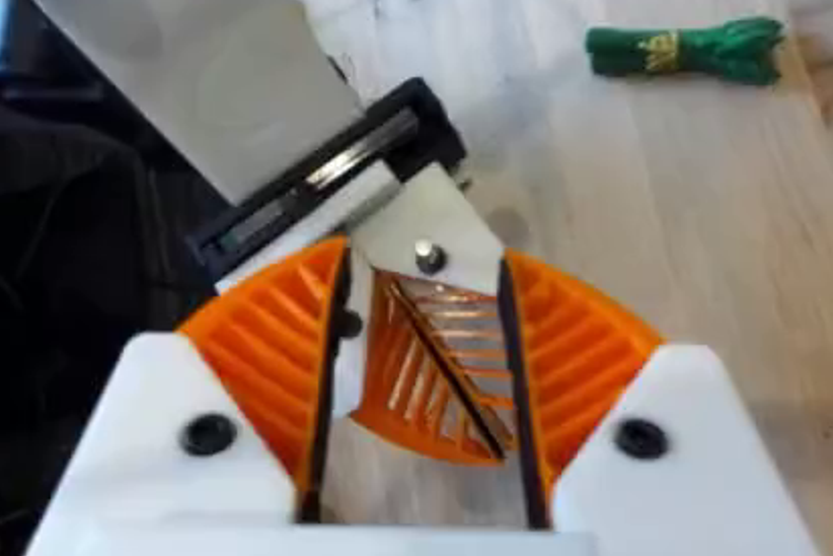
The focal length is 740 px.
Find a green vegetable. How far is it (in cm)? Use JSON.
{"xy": [688, 49], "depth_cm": 39.7}
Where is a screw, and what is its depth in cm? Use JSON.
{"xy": [430, 256], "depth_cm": 24.9}
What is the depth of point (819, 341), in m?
0.374
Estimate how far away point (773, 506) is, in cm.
11.0
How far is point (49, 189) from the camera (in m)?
1.640
